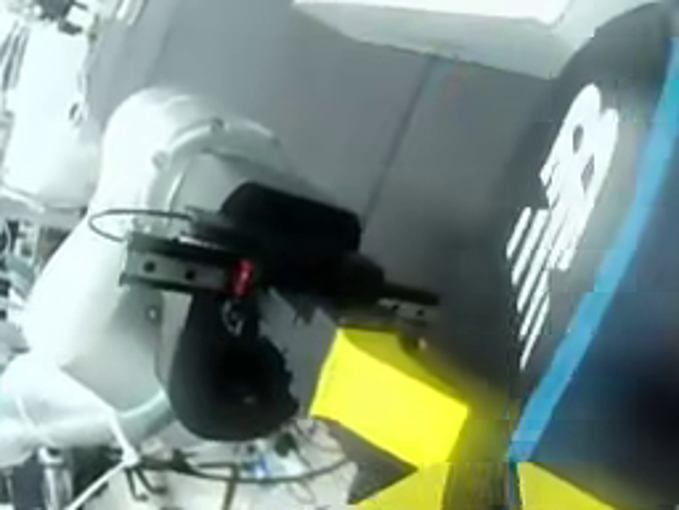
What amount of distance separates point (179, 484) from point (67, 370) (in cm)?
274.8

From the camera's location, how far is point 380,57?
60.0cm

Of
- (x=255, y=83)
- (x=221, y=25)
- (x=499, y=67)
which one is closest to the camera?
(x=499, y=67)

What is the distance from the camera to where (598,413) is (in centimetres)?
32.8

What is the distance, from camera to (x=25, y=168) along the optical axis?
10.857ft

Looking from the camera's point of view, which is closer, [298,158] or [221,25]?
[298,158]

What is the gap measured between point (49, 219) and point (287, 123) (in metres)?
3.356

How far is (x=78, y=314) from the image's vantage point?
335mm

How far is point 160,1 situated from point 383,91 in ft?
5.196

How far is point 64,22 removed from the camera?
4.305ft

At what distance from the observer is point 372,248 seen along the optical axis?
1.791 feet

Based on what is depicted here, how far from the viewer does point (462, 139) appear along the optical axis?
0.474 metres

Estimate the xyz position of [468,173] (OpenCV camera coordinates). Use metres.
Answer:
(0.107, -0.069, 0.462)

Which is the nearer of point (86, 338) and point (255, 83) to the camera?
point (86, 338)

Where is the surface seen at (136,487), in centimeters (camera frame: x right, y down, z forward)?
(-125.8, 130.6, 294.3)

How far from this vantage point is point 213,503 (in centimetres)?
240.3

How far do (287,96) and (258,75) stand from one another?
14.1cm

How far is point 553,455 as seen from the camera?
35.2 centimetres

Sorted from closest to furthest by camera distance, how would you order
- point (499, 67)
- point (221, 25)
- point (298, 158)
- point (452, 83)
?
1. point (499, 67)
2. point (452, 83)
3. point (298, 158)
4. point (221, 25)

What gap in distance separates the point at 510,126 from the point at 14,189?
3.689 meters

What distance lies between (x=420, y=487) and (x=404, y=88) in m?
0.504

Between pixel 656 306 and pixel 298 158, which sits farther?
pixel 298 158

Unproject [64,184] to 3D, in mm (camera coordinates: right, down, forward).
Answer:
(-1928, -463, 3526)
